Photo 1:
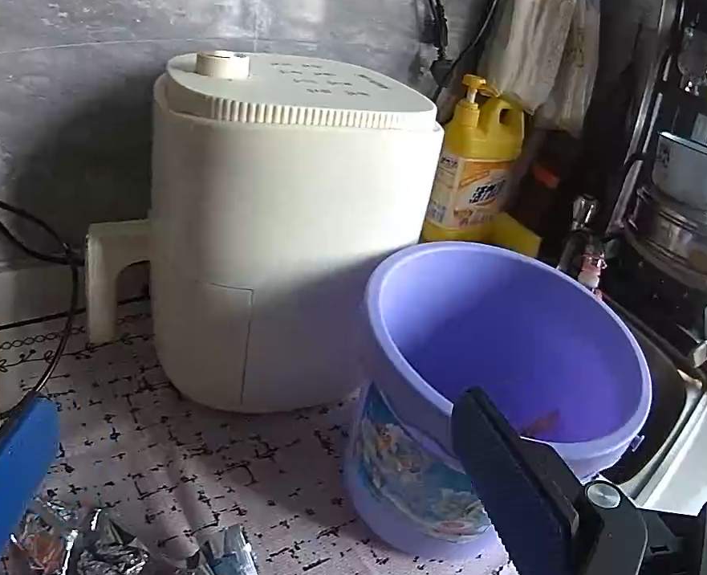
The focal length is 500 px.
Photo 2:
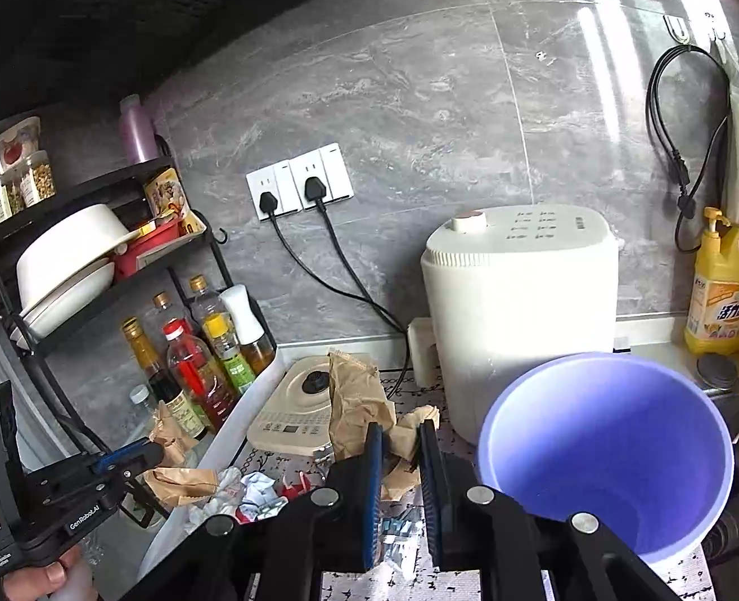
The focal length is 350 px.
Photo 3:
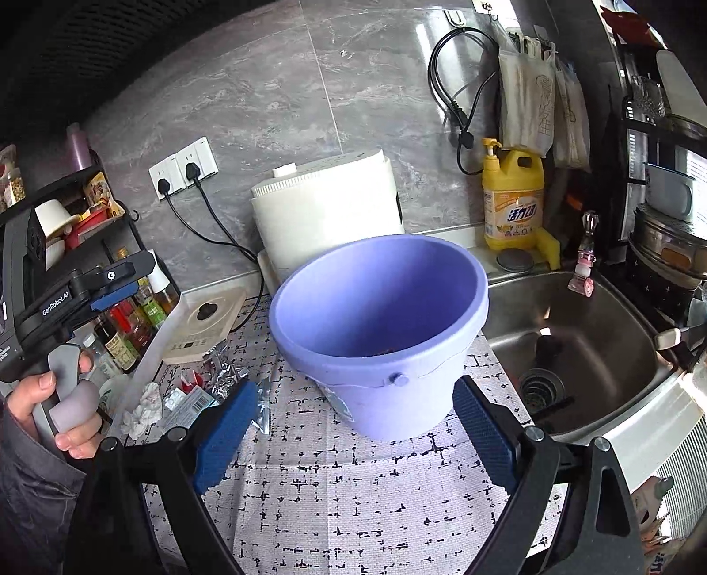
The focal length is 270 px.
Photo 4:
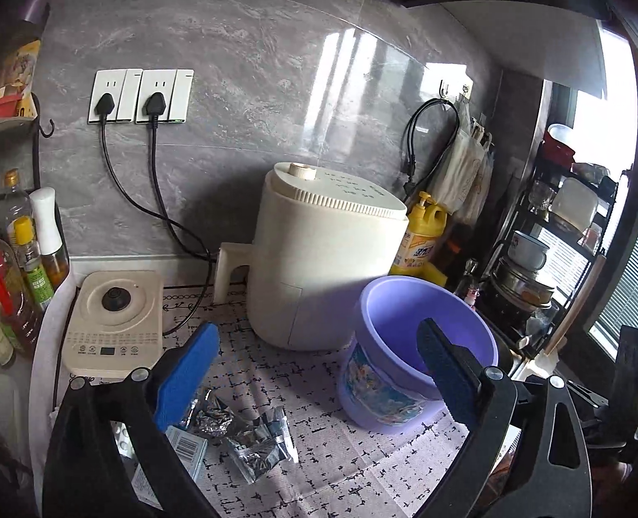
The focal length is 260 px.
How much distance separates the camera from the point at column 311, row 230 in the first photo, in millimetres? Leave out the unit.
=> 306
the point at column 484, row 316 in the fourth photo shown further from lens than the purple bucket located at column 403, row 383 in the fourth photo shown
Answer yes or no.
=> yes
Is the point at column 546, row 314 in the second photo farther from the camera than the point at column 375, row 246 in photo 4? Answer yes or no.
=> no
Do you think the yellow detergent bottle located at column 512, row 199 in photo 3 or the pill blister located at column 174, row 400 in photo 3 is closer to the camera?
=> pill blister
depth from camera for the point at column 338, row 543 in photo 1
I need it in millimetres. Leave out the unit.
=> 321
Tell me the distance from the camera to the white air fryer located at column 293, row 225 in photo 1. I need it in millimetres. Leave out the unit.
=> 299
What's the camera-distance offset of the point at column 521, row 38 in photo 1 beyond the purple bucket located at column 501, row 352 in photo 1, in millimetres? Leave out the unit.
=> 184
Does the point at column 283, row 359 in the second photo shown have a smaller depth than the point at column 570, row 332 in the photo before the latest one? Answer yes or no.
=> no
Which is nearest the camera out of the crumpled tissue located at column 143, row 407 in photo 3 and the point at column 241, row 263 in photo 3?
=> crumpled tissue located at column 143, row 407 in photo 3
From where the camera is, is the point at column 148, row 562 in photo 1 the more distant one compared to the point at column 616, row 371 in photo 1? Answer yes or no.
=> no
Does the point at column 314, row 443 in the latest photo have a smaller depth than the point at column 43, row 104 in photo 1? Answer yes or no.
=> yes
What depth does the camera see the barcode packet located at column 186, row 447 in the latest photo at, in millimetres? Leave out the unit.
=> 195
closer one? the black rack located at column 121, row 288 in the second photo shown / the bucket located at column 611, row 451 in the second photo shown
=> bucket
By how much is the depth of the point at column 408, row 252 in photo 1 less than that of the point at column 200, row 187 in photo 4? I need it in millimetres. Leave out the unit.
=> 63
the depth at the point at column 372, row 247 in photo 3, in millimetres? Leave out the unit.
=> 314
